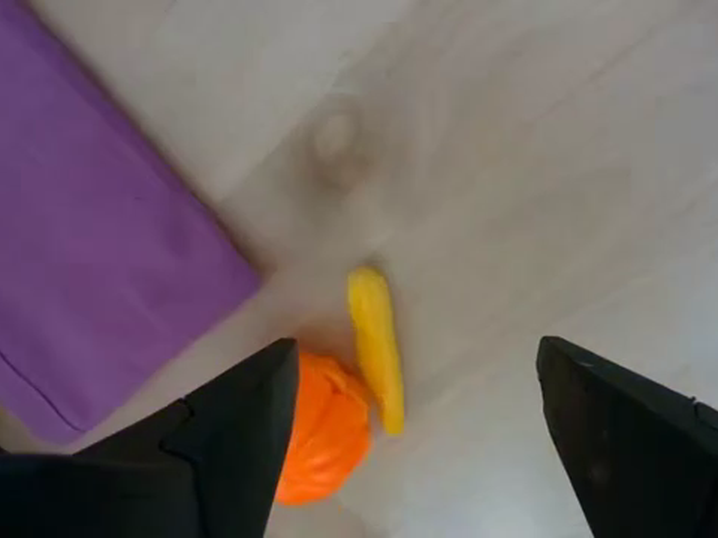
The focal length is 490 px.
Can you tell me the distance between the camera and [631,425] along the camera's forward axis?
0.231 ft

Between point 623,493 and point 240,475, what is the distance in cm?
6.1

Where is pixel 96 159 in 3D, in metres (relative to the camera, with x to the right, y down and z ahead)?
(-0.082, -0.034, 0.151)

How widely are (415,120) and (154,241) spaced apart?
92mm

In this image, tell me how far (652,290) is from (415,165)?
3.54 inches

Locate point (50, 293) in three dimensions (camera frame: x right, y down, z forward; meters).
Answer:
(-0.109, 0.009, 0.170)

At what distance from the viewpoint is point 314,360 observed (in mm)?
172

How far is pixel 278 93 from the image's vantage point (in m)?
0.146

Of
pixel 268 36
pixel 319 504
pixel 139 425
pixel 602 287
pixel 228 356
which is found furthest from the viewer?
pixel 319 504

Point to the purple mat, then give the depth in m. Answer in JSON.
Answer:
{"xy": [42, 224], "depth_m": 0.161}

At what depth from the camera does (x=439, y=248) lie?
16.1 centimetres

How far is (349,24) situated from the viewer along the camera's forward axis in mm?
137

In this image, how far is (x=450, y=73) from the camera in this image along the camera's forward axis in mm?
140

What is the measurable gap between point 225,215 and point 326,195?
3.6 centimetres

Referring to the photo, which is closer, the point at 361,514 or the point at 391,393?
the point at 391,393

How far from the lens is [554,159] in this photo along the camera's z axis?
146 millimetres

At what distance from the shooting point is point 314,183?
15.6 cm

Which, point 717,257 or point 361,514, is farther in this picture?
point 361,514
